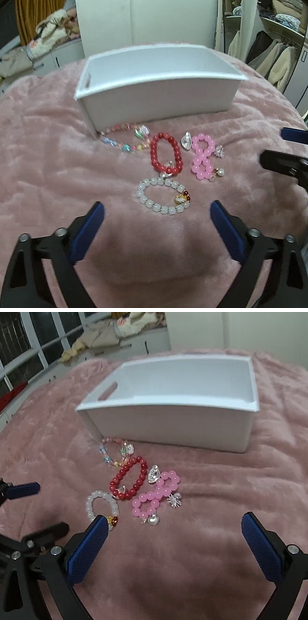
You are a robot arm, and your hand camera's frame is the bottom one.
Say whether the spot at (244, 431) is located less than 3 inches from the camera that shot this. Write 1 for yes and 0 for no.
0

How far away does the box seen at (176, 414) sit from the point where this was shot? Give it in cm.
Approximately 21.2 centimetres.

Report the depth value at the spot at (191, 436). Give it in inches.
Approximately 9.4 inches.

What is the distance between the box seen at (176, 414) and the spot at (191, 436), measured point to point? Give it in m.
Approximately 0.045 metres.

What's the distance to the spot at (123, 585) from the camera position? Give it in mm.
Approximately 159 millimetres.

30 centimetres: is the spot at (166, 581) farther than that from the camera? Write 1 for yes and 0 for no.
0

